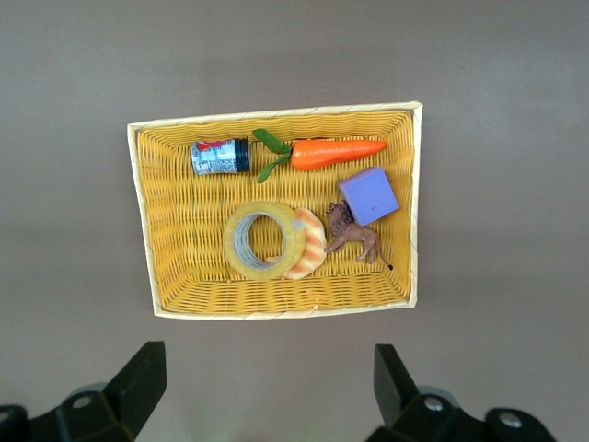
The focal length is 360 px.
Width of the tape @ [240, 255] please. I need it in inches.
4.6 in
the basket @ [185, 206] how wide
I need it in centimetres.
38.4 cm
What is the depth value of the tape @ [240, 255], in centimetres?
51.4 cm
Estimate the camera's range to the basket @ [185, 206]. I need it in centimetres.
55.0 cm
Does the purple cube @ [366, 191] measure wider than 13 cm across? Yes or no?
no
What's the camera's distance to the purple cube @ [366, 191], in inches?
19.2 in
